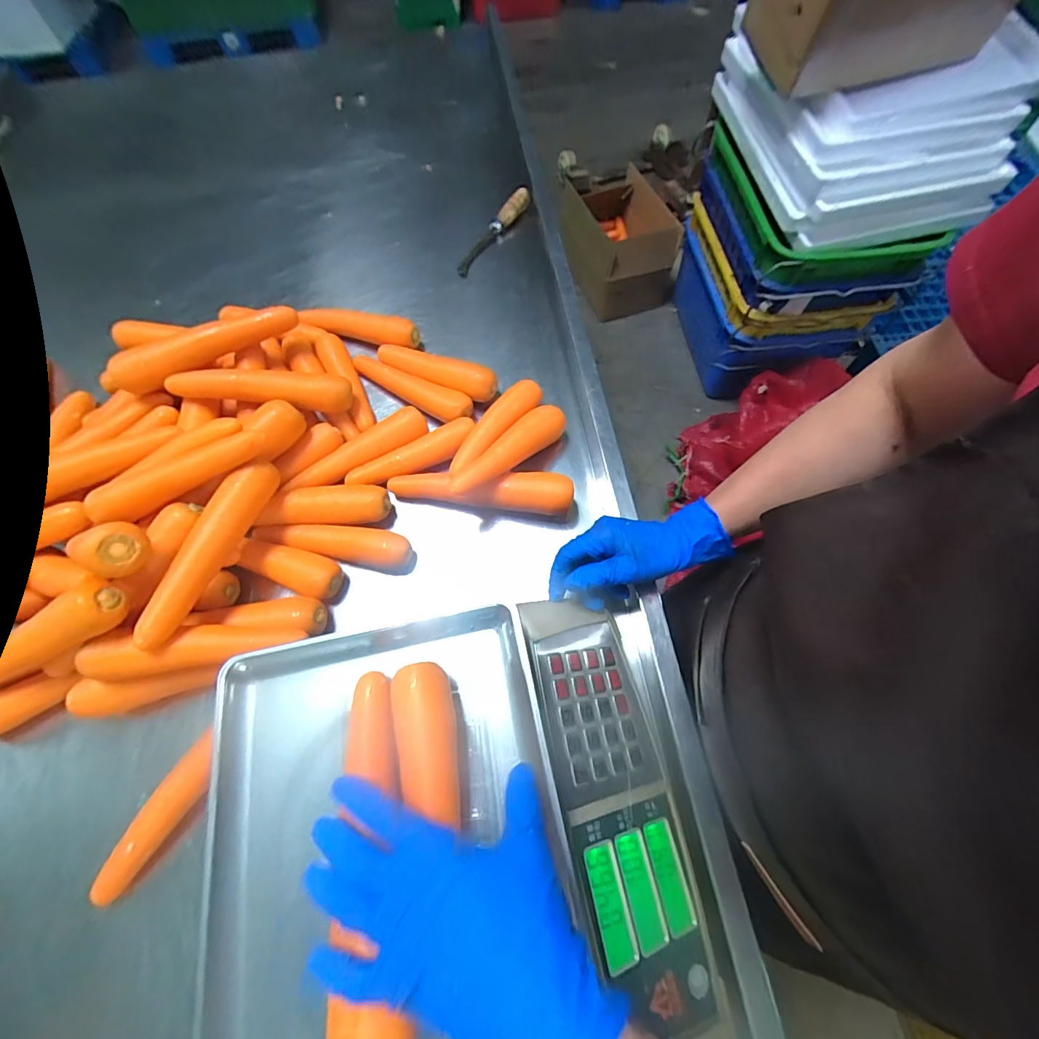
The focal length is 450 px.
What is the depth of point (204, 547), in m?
0.42
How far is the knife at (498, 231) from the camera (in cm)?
74.4
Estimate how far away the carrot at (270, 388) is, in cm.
55.8
